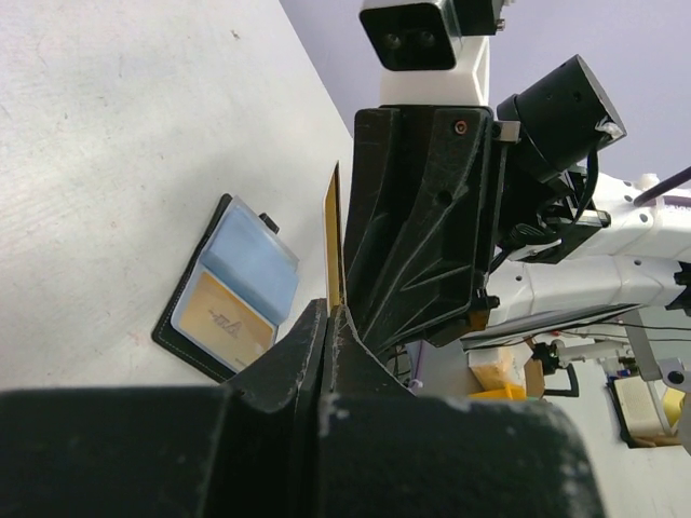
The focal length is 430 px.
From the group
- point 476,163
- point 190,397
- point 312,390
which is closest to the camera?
point 190,397

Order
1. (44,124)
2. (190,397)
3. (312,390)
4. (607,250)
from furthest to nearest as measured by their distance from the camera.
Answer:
(607,250)
(44,124)
(312,390)
(190,397)

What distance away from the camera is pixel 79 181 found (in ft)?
0.891

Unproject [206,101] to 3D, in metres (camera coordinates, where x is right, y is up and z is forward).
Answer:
(-0.132, 0.156, 0.407)

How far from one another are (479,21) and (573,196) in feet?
0.507

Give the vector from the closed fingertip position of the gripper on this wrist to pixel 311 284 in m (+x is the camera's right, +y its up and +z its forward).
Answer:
(-0.029, -0.005, 0.309)

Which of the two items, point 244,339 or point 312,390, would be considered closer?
point 312,390

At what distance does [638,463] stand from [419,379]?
2.136 meters

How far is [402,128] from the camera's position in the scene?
0.213 meters

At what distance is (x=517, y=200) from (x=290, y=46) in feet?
1.530

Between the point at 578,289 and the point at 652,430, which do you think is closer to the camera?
the point at 578,289

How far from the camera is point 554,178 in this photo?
267 millimetres

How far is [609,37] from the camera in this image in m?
0.570

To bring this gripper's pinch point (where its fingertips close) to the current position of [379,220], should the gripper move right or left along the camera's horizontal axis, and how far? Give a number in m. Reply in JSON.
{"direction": "right", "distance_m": 0.023}

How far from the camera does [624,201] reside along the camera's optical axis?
333 millimetres

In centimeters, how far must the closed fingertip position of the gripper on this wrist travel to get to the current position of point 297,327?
3.3

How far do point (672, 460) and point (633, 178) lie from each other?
206.2cm

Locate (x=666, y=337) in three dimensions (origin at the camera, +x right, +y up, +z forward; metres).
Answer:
(0.566, -0.128, 0.734)

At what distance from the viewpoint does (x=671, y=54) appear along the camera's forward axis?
56.3cm

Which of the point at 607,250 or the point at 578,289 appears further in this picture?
the point at 578,289

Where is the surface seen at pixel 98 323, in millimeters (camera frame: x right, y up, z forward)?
(-147, -36, 253)

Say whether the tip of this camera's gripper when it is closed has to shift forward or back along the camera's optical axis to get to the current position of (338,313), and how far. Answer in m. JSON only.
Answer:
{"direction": "back", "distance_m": 0.019}

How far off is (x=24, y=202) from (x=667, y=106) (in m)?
0.757

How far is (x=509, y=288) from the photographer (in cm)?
44.1

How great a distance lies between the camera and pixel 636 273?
42.1 cm

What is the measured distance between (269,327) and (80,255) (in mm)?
159

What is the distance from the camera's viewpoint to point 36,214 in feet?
0.797
